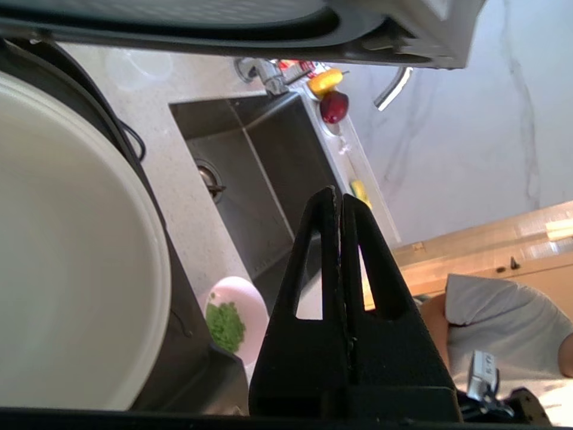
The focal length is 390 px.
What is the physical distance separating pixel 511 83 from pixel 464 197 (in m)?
0.309

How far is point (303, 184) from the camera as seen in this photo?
1114 mm

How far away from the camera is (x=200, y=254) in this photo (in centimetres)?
55.1

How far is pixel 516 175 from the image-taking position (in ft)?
3.255

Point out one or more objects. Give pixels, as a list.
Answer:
- person (509, 323)

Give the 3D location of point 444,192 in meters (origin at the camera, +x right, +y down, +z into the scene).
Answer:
(0.445, -0.064, 1.083)

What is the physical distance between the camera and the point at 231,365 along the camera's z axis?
291mm

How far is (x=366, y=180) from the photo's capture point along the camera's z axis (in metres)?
1.141

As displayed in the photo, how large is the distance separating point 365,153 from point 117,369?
0.990 meters

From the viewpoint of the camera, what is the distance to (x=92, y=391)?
0.245 meters

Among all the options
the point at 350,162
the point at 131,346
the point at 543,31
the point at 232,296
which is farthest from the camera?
the point at 350,162

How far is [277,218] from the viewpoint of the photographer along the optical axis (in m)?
1.072

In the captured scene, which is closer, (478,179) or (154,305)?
(154,305)

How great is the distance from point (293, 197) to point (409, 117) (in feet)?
1.273

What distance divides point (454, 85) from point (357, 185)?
0.357 m

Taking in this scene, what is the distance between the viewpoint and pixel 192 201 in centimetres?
56.8

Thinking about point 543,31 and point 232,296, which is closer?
point 232,296

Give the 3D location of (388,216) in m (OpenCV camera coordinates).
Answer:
(0.309, 0.005, 1.168)
